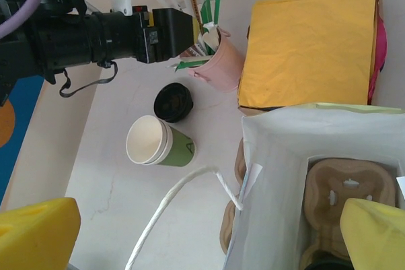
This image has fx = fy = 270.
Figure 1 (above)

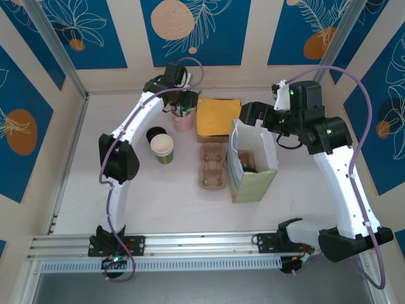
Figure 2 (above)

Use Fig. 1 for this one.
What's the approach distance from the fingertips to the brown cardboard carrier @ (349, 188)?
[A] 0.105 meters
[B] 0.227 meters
[B] 0.227 meters

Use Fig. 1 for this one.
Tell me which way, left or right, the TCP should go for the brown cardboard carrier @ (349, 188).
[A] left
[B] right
[B] right

